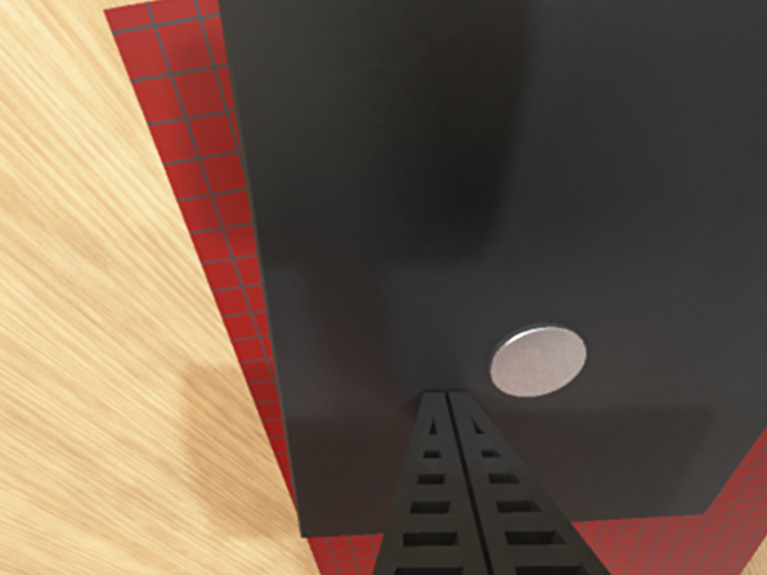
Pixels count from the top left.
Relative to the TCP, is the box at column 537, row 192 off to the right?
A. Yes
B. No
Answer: A.
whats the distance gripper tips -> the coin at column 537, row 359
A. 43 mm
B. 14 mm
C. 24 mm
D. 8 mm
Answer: C.
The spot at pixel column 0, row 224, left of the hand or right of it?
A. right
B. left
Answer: B.
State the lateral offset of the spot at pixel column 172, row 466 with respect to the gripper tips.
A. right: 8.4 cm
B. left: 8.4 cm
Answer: B.
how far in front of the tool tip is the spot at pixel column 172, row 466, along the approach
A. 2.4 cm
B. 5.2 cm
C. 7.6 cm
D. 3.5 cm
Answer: D.
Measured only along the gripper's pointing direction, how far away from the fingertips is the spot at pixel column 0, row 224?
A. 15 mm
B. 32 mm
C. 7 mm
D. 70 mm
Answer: B.
